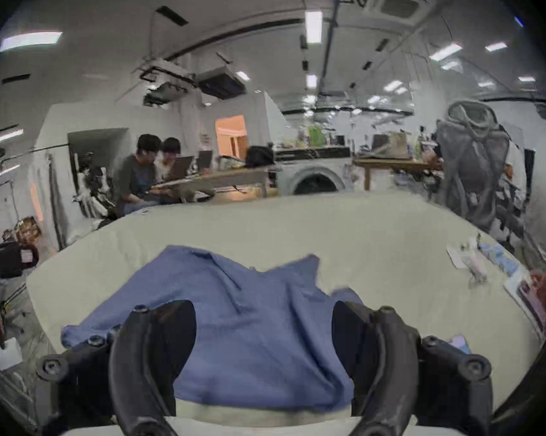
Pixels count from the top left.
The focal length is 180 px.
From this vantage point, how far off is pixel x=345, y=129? 734 cm
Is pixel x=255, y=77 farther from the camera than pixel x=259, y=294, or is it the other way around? pixel x=255, y=77
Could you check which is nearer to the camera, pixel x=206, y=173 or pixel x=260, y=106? pixel x=206, y=173
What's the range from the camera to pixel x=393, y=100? 593 cm
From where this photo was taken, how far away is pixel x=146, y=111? 397 cm
